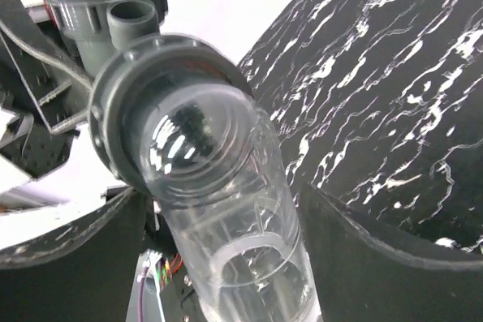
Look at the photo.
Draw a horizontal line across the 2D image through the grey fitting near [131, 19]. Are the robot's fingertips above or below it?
below
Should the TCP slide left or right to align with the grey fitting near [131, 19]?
left
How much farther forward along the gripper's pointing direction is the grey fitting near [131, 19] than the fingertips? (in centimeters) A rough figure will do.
6 centimetres
